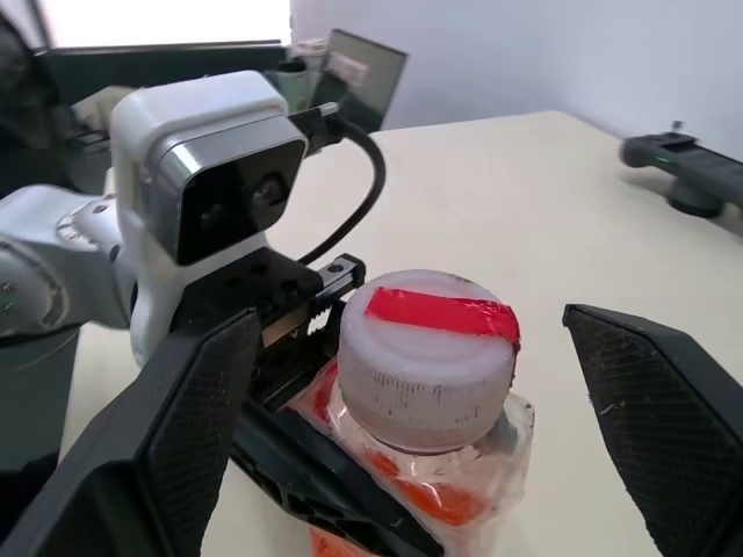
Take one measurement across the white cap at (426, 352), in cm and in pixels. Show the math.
Actual span ~ 4.3 cm
Endpoints: (426, 270), (426, 451)
Span in the image = 451 - 270 = 181 px
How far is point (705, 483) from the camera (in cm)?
6.1
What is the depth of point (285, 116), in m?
0.130
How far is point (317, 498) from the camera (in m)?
0.104
